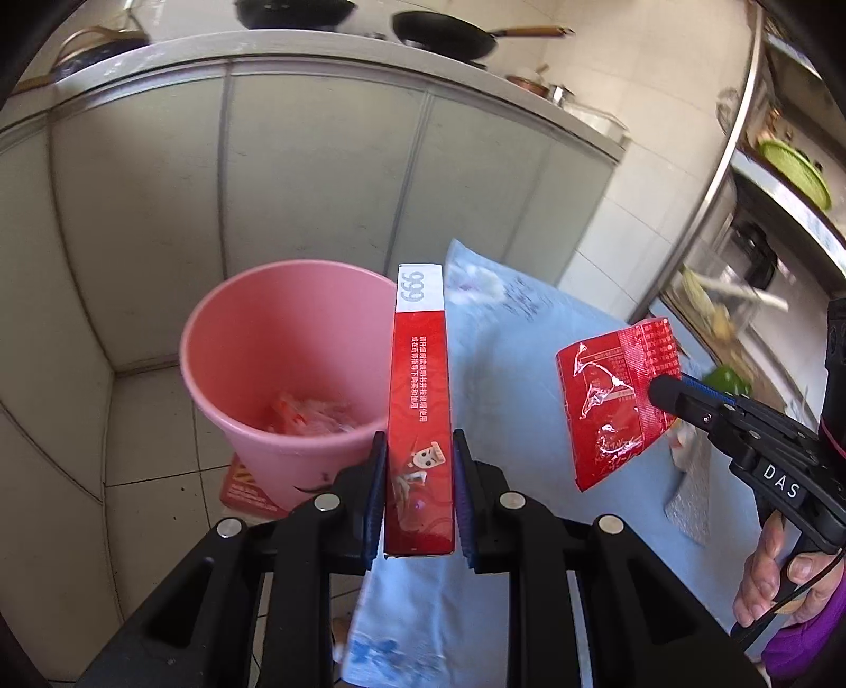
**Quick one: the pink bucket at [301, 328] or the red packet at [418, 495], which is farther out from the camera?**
pink bucket

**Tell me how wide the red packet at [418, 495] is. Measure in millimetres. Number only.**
22

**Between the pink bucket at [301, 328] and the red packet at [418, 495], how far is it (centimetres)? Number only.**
31.1

